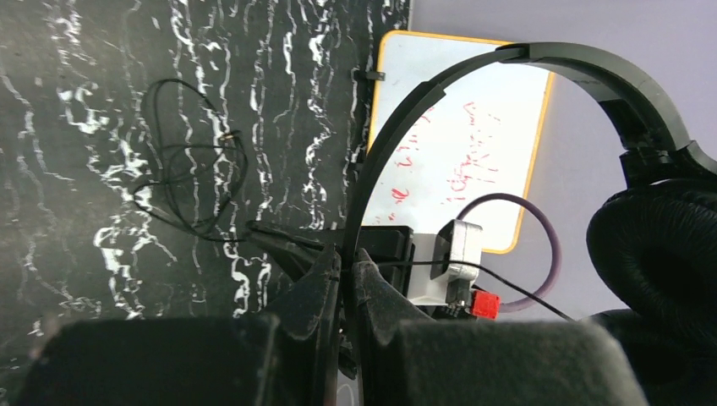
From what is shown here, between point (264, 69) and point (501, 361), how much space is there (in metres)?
0.485

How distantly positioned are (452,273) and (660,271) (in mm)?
131

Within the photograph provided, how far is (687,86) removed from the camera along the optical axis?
49.3 cm

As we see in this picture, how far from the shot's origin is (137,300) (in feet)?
1.319

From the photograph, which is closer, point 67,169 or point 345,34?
point 67,169

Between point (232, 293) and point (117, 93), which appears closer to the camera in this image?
point (117, 93)

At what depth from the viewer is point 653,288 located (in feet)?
0.509

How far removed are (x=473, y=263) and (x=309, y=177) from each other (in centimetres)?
35.2

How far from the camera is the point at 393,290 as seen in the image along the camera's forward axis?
9.4cm

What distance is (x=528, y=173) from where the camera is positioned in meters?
0.620

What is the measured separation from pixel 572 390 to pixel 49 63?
40.6cm

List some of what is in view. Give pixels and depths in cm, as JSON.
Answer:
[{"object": "thin curved headband", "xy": [550, 54], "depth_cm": 11.7}]

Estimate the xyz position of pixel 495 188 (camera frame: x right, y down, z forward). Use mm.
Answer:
(247, -32, 630)

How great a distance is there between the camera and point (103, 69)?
33.1 cm

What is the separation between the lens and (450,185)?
0.635 m

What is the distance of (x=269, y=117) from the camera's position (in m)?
0.484

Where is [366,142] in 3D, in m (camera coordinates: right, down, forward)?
(0.026, -0.115, 0.656)

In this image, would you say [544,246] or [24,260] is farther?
[544,246]
